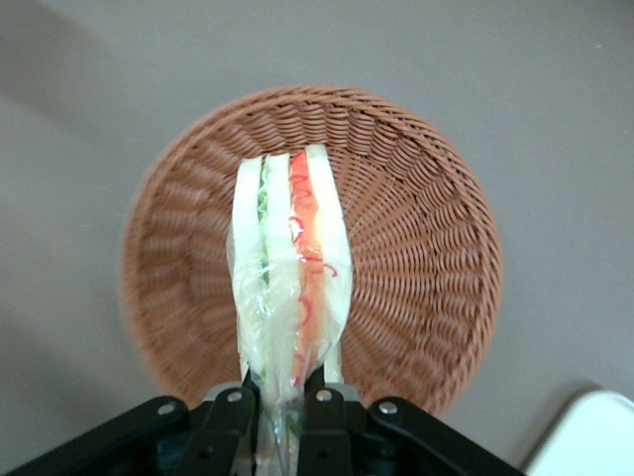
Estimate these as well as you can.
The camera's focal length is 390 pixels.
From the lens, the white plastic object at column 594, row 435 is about three hundred fifty-six millimetres away.
